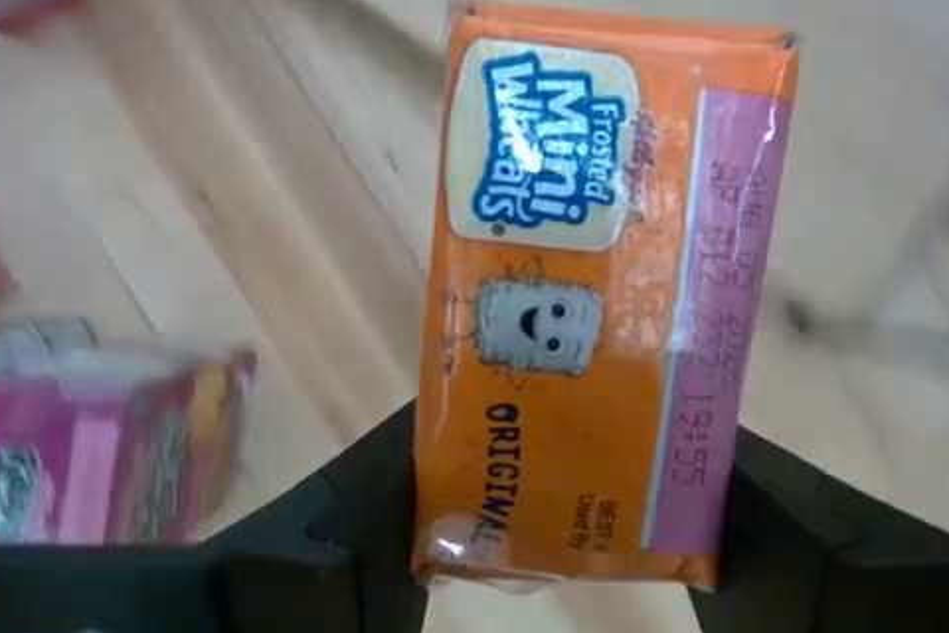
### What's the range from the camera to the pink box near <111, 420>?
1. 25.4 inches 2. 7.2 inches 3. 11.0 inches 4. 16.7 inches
2. 7.2 inches

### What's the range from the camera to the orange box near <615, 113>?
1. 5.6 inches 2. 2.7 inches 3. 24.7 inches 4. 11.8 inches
2. 2.7 inches

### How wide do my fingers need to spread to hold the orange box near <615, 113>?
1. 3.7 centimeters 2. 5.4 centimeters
1. 3.7 centimeters

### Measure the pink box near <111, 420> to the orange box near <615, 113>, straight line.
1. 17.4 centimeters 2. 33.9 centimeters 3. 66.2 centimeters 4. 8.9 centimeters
1. 17.4 centimeters

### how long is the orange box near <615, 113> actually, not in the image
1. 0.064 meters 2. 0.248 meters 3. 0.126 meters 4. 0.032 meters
1. 0.064 meters

